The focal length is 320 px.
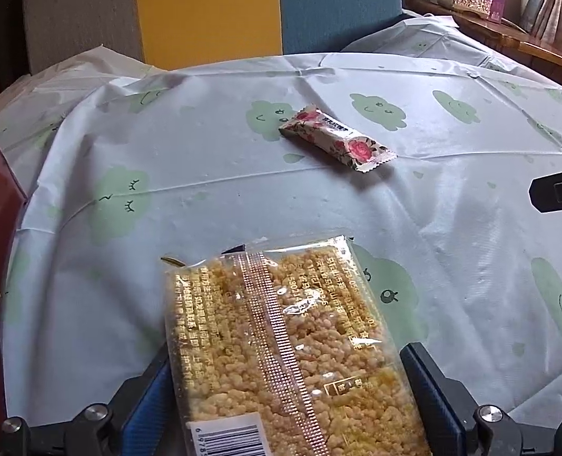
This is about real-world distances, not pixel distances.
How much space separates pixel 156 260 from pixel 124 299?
0.98 inches

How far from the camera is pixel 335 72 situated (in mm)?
314

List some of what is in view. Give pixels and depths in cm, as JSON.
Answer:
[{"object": "wooden side shelf", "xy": [520, 42], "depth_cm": 63.0}, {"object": "small rose-patterned snack bar", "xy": [337, 139], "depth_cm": 19.8}]

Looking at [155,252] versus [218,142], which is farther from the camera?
[218,142]

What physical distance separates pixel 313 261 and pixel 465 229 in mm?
101

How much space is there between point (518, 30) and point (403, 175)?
1372mm

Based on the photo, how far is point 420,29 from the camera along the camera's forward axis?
684 mm

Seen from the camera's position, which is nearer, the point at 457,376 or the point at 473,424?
the point at 473,424

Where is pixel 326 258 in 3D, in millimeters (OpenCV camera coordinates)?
(18, 12, 125)

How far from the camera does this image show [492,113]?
0.278 m

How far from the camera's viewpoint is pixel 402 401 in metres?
0.083

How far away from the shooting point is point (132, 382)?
8.1cm

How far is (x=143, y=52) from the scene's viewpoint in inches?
28.61

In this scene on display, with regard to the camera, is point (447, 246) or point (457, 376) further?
point (447, 246)

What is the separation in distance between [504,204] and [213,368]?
202 millimetres

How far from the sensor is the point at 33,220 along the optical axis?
0.572 ft

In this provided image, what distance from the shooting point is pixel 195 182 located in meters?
0.187

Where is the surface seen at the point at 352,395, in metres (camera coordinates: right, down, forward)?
(0.021, 0.049, 0.084)
